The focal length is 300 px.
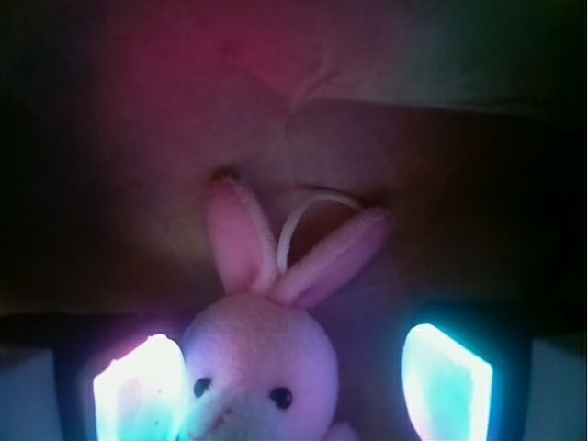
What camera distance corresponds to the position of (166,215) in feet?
0.295

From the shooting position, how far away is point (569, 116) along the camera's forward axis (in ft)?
0.260

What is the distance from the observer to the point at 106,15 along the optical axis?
3.12 inches

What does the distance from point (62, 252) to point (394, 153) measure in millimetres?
106

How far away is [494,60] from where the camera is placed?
78 mm

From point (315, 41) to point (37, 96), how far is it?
0.084 m

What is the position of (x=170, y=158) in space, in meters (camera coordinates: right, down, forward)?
(-0.032, -0.019, 0.088)

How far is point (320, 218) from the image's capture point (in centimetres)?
8.4

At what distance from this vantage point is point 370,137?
0.085m

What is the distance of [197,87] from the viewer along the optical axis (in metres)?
0.085

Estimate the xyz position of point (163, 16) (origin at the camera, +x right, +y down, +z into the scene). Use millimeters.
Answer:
(-32, -58, 80)

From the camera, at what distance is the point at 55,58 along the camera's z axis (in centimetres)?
8.2

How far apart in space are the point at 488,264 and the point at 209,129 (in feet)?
0.299

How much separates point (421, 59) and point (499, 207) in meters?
0.048

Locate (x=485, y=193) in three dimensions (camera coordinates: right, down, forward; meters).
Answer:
(0.060, -0.009, 0.086)

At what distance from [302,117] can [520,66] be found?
6.3 centimetres

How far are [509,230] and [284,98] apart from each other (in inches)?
3.04

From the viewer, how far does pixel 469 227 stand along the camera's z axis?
8.8cm
